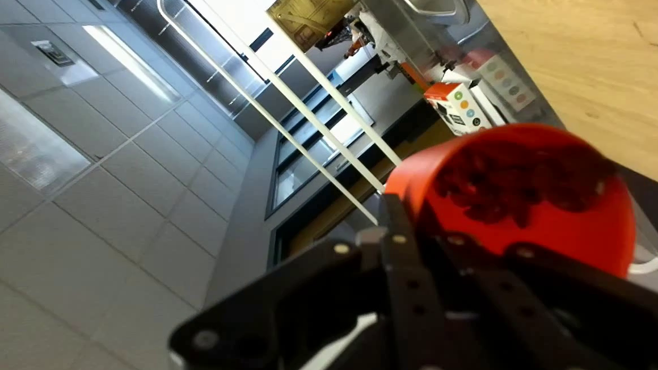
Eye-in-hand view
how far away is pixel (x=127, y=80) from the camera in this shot Looks like 426.4 centimetres.
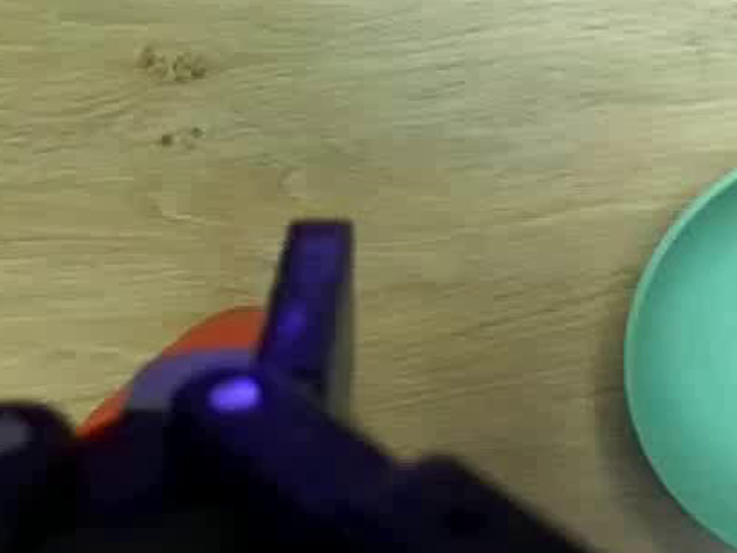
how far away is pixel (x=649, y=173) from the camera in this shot Looks like 48.4 centimetres.
